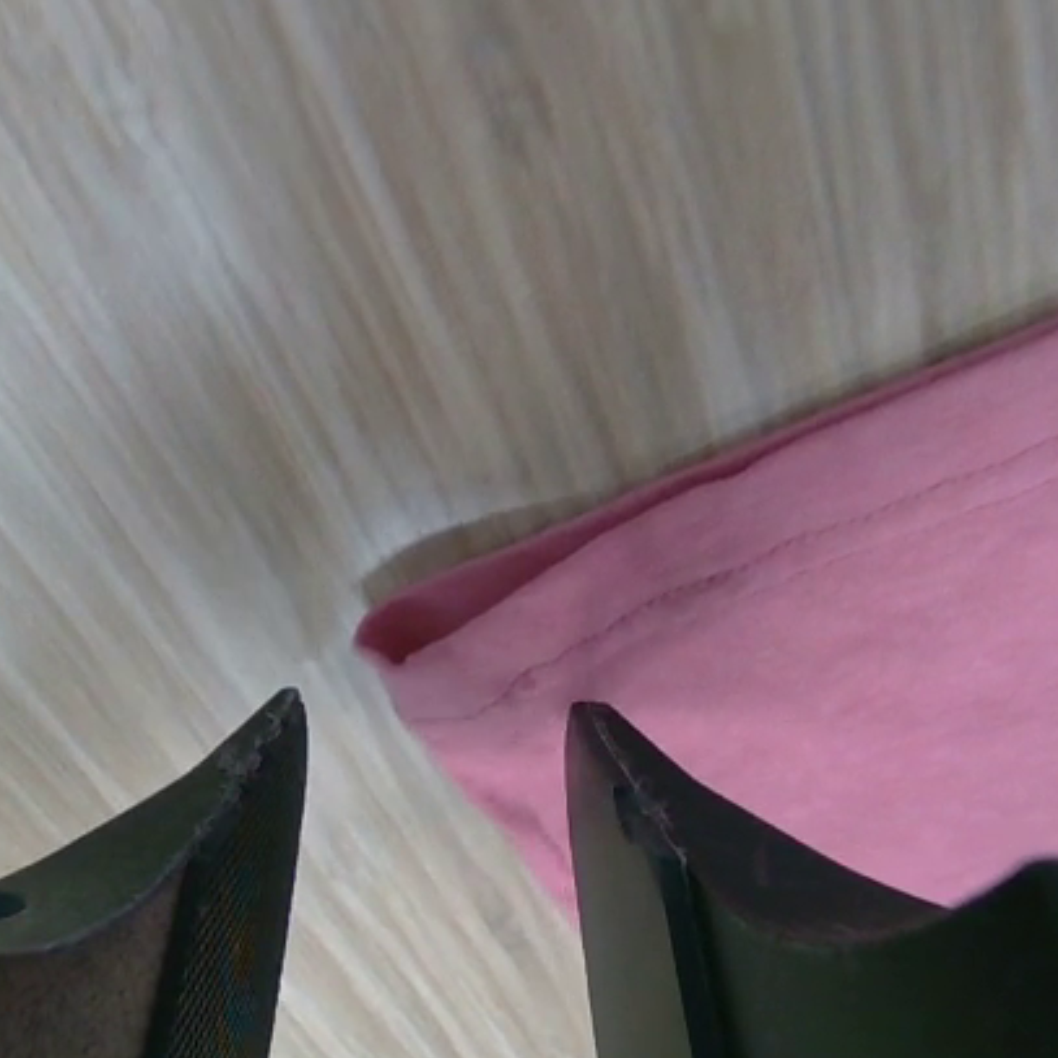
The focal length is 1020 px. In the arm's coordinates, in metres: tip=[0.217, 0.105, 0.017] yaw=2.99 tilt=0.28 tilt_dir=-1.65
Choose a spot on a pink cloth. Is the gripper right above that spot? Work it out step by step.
Pink cloth: at (963, 627)
Going straight down, the gripper lands at: (443, 689)
Gap right in the image: about 0.076 m
Gap up in the image: about 0.013 m
Image right, in the arm's axes = (cos(yaw), sin(yaw)) = (cos(2.99), sin(2.99)) = (-0.989, 0.151)
Image up, in the arm's axes = (-sin(yaw), cos(yaw)) = (-0.151, -0.989)
Move = gap right * image right + gap up * image up = 0.076 * (-0.989, 0.151) + 0.013 * (-0.151, -0.989) = (-0.077, -0.001) m
Goal = tip + move = (0.217, 0.105) + (-0.077, -0.001) = (0.140, 0.104) m
Length of the move = sqrt((-0.077)^2 + (-0.001)^2) = 0.077 m
Lined up (within 0.02 m)? 0.077 >= 0.02, so no
